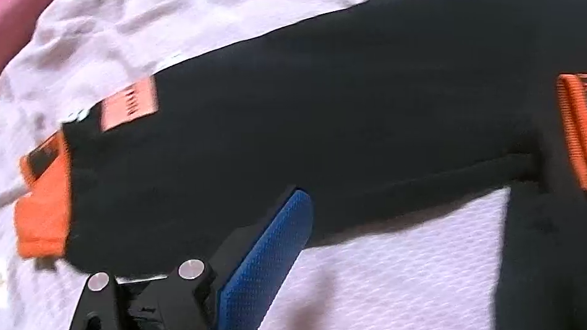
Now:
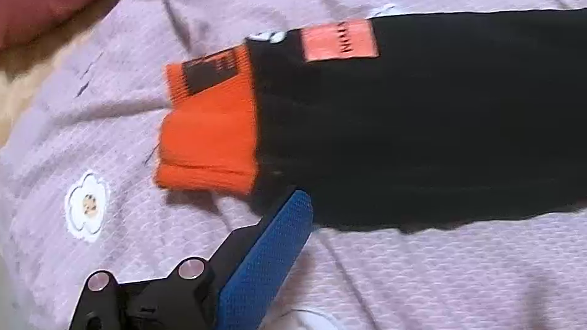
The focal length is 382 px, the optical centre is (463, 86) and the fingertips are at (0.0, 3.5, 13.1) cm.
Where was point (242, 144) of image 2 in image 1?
[61, 216]
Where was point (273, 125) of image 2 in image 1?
[79, 196]
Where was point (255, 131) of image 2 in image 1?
[69, 204]
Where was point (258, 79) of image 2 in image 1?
[70, 157]
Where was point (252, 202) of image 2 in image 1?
[73, 261]
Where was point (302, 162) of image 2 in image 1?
[111, 223]
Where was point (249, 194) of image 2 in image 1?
[69, 256]
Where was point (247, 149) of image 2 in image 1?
[64, 220]
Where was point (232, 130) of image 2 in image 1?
[55, 206]
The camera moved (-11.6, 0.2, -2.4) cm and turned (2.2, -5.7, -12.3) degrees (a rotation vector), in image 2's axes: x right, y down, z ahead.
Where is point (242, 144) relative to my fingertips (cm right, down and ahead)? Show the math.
Same point in image 1: (61, 216)
Lens distortion: too large to triangulate
Estimated depth ≈ 14.7 cm
Right of the camera ≈ -9.8 cm
Down from the camera ≈ 2.6 cm
From the fingertips = (right, down, depth) - fingertips = (-9.8, 2.6, 14.7) - (0.0, 3.5, 13.1) = (-9.8, -0.9, 1.6) cm
If I closed now, would that point be between the fingertips? no
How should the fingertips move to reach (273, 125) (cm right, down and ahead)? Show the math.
Same point in image 1: (79, 196)
Lens distortion: too large to triangulate
Estimated depth ≈ 16.1 cm
Right of the camera ≈ -8.8 cm
Down from the camera ≈ 1.8 cm
From the fingertips = (right, down, depth) - fingertips = (-8.8, 1.8, 16.1) - (0.0, 3.5, 13.1) = (-8.8, -1.7, 3.0) cm
If I closed now, would that point be between the fingertips? no
